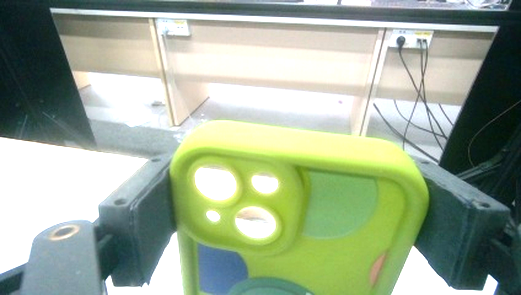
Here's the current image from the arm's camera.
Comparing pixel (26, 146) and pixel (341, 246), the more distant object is pixel (26, 146).
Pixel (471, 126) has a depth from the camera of 41.0 inches.
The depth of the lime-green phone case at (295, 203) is 3.1 inches.
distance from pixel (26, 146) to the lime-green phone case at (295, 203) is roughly 21.2 inches
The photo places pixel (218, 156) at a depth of 3.1 inches.
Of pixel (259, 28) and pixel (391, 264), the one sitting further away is pixel (259, 28).
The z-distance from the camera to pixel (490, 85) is 37.1 inches.
